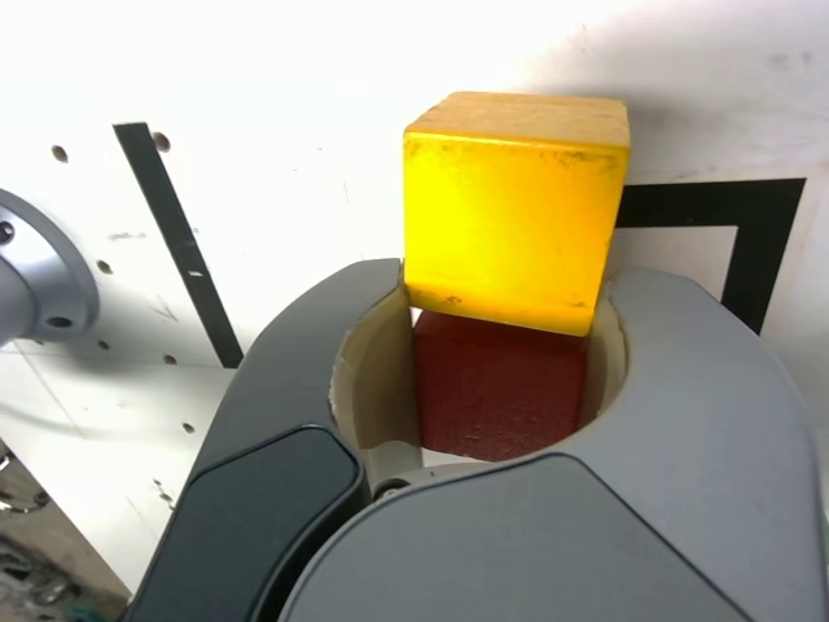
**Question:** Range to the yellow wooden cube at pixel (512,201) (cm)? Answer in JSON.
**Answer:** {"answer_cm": 9.4}

